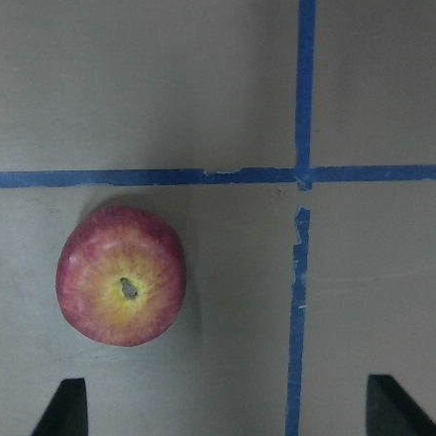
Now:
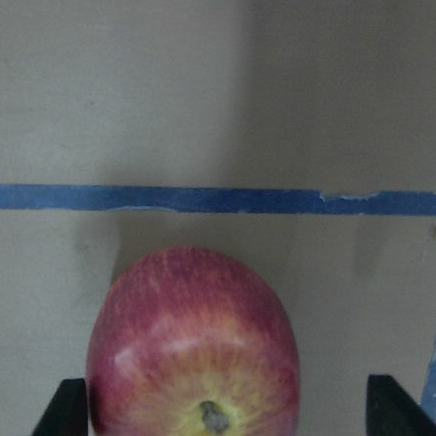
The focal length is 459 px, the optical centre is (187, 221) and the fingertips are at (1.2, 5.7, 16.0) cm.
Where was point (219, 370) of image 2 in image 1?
[127, 256]
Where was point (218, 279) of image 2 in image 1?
[132, 215]
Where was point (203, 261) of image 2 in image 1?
[126, 208]
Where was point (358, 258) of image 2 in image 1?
[232, 212]
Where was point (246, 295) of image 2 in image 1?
[148, 223]
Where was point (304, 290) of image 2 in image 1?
[198, 234]
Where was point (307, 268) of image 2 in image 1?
[200, 219]
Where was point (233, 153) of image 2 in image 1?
[147, 147]
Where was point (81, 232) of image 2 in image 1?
[54, 201]
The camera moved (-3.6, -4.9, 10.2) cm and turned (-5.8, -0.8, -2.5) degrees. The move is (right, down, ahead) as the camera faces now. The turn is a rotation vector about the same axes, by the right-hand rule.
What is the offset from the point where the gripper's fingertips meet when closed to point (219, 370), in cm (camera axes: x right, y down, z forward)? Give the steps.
Same point in image 1: (127, 256)
Lens distortion: small
Corrected for the turn = (127, 256) rotated by (5.8, 0.8, 2.5) degrees = (133, 207)
Parallax in y = 207 − 370 = -163 px
Pixels from centre = 207 − 221 = -14 px
Depth = (focal length × move down − pixels from centre × move ahead) / parallax = (459 × (-4.9) − (-14) × 10.2) / (-163) = (-2249.1 − (-142.8)) / (-163) = -2106.3 / (-163) = 12.9 cm
Right of the camera = (x − centre x) × depth / focal length = (219 − 187) × 12.9 / 459 = 0.9 cm
Down from the camera = (y − centre y) × depth / focal length = (370 − 221) × 12.9 / 459 = 4.2 cm
From the fingertips = (right, down, depth) − fingertips = (0.9, 4.2, 12.9) − (1.2, 5.7, 16.0) = (-0.3, -1.5, -3.1) cm
Would the fingertips close on that exact spot? no
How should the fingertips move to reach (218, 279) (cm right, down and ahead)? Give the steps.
Same point in image 1: (132, 215)
Lens distortion: small
Corrected for the turn = (132, 215) rotated by (5.8, 0.8, 2.5) degrees = (139, 166)
Parallax in y = 166 − 279 = -113 px
Pixels from centre = 166 − 221 = -55 px
Depth = (focal length × move down − pixels from centre × move ahead) / parallax = (459 × (-4.9) − (-55) × 10.2) / (-113) = (-2249.1 − (-561)) / (-113) = -1688.1 / (-113) = 14.9 cm
Right of the camera = (x − centre x) × depth / focal length = (218 − 187) × 14.9 / 459 = 1.0 cm
Down from the camera = (y − centre y) × depth / focal length = (279 − 221) × 14.9 / 459 = 1.9 cm
From the fingertips = (right, down, depth) − fingertips = (1.0, 1.9, 14.9) − (1.2, 5.7, 16.0) = (-0.2, -3.8, -1.1) cm
Would the fingertips close on that exact spot? no
